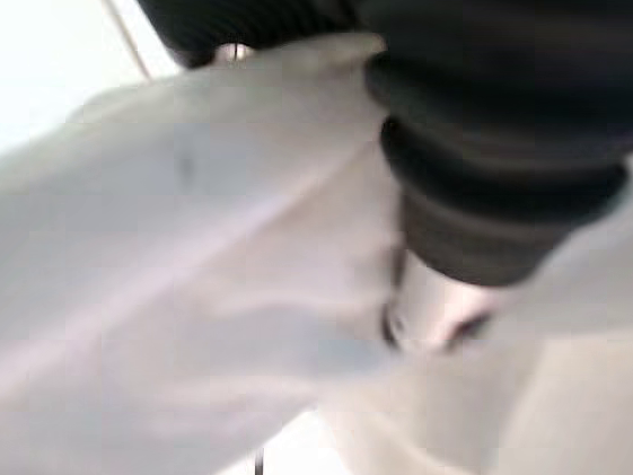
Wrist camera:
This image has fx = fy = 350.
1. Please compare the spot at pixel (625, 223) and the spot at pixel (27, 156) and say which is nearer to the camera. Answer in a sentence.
Looking at the spot at pixel (625, 223) and the spot at pixel (27, 156), what sits nearer the lens is the spot at pixel (27, 156).
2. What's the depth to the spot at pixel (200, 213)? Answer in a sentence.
The photo places the spot at pixel (200, 213) at a depth of 0.078 m.
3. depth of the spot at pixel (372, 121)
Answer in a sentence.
The spot at pixel (372, 121) lies at roughly 0.087 m from the camera.
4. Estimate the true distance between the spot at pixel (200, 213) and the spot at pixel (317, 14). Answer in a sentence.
As the crow flies, the spot at pixel (200, 213) to the spot at pixel (317, 14) is 0.046 m.
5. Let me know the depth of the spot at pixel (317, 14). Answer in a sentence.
Measured from the camera, the spot at pixel (317, 14) is 0.072 m away.
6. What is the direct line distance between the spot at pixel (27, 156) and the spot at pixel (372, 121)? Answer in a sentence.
The estimated distance from the spot at pixel (372, 121) to the spot at pixel (27, 156) is 0.073 m.
